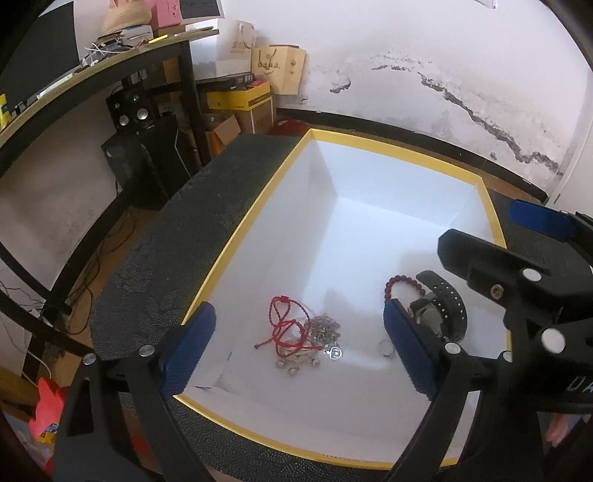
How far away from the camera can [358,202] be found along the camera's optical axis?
0.33 meters

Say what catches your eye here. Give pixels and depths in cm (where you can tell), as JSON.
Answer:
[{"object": "bench", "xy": [178, 237], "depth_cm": 30.0}, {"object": "red cord bracelet", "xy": [284, 323]}, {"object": "big white box", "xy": [371, 148], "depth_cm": 25.9}, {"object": "silver chain", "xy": [319, 334]}]

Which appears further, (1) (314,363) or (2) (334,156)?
(2) (334,156)

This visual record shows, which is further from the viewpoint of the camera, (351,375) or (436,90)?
(436,90)

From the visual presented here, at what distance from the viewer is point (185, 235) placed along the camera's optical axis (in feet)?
0.99

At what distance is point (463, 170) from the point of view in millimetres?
222

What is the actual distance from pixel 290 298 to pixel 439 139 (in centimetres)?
162.1

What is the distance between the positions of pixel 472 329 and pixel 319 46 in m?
1.59

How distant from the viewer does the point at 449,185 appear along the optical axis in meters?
0.25

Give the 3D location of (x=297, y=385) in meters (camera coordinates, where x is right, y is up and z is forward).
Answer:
(0.000, -0.138, 0.187)

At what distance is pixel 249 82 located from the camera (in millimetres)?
1002

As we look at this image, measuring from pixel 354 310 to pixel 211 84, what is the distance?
1126 millimetres

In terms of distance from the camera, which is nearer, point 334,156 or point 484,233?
point 484,233

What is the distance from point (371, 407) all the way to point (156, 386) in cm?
20.2

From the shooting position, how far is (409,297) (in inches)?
9.45

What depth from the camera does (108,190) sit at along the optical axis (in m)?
0.84

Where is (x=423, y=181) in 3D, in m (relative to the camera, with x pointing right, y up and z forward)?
(0.167, 0.078, 0.261)

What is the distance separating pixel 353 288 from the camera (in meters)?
0.25
